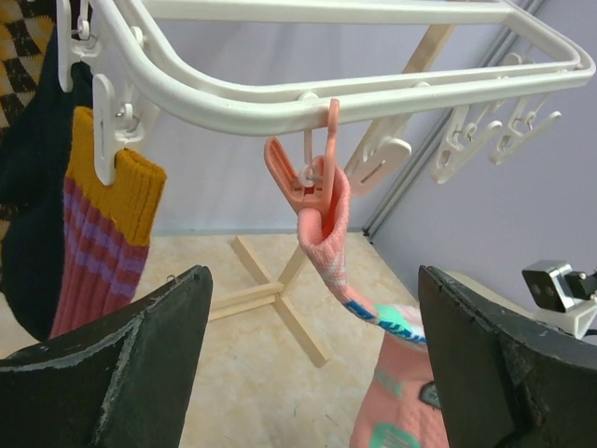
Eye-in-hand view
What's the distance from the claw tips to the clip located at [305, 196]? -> 1.9 in
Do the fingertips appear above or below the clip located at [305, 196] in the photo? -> below
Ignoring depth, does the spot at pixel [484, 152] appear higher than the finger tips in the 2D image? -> yes
